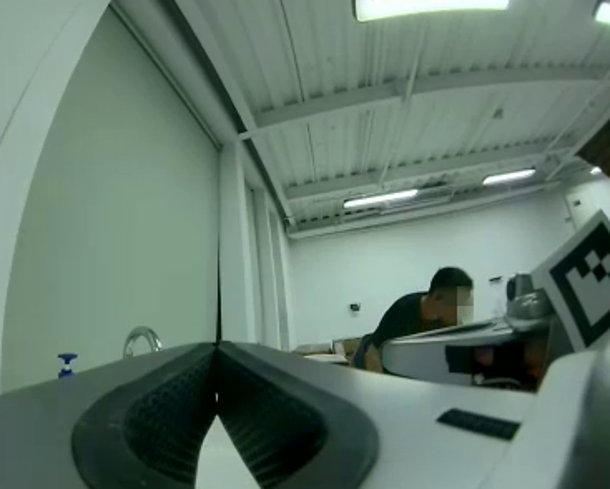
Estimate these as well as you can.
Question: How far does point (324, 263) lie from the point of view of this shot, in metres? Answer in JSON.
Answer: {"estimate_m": 4.74}

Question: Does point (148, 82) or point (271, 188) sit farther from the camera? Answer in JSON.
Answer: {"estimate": "point (271, 188)"}

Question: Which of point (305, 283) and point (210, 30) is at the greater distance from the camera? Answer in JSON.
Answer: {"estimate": "point (305, 283)"}

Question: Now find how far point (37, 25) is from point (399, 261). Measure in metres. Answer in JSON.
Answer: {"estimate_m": 5.18}

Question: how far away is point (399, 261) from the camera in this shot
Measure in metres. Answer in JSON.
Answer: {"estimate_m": 4.78}

